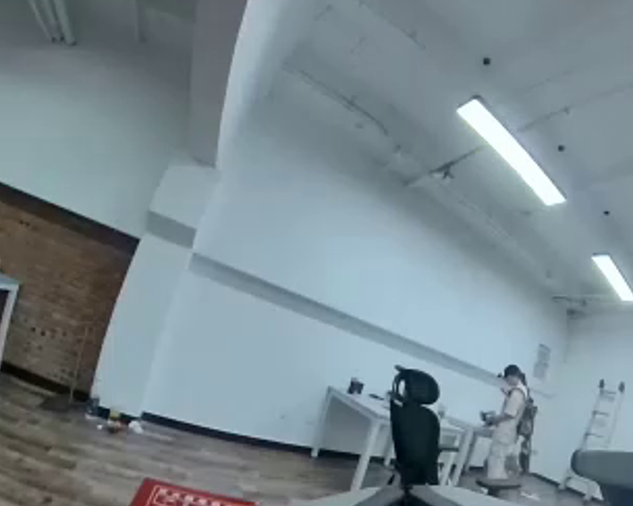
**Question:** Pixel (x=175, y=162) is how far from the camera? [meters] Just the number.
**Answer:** 2.526

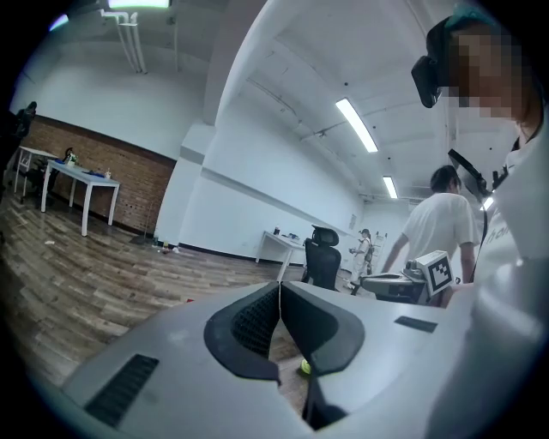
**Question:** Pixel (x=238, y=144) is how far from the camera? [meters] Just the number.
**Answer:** 2.117

